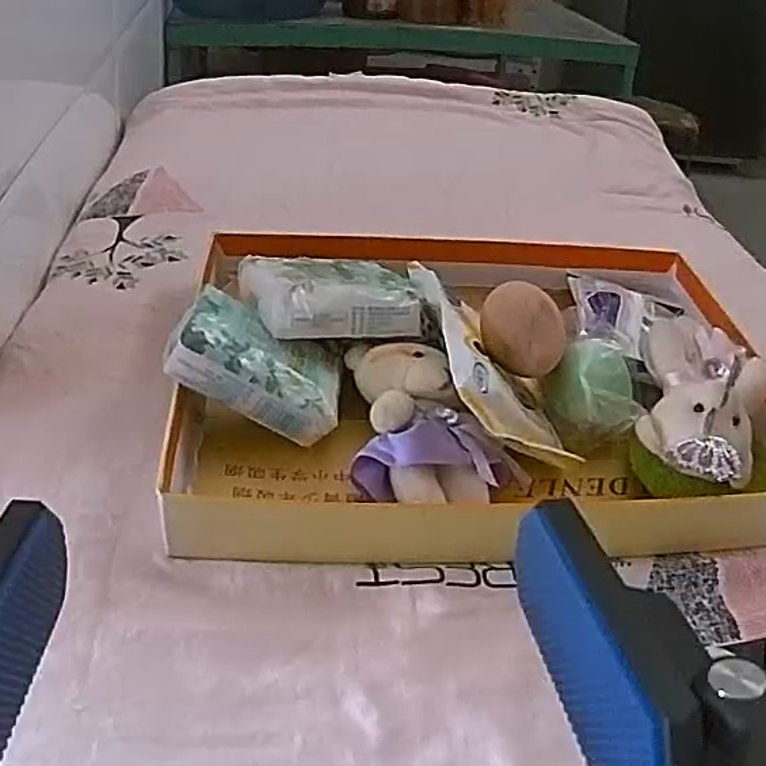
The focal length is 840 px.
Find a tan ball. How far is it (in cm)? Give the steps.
Location: (522, 326)
Edges: (486, 296), (559, 362)
Apparent size = √((559 − 486)² + (362 − 296)²) = 98 px
Physical size ≈ 4.6 cm
Depth = focal length × physical size / apparent size = 840 × 4.6 / 98 = 39.4 cm
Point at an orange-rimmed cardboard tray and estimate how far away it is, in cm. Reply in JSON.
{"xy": [481, 532], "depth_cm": 31.0}
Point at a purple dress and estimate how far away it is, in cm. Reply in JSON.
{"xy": [427, 434], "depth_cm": 33.8}
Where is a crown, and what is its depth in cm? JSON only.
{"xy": [702, 458], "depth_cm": 30.6}
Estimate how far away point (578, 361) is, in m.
0.370
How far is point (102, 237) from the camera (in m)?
0.578
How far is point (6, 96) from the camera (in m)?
0.466
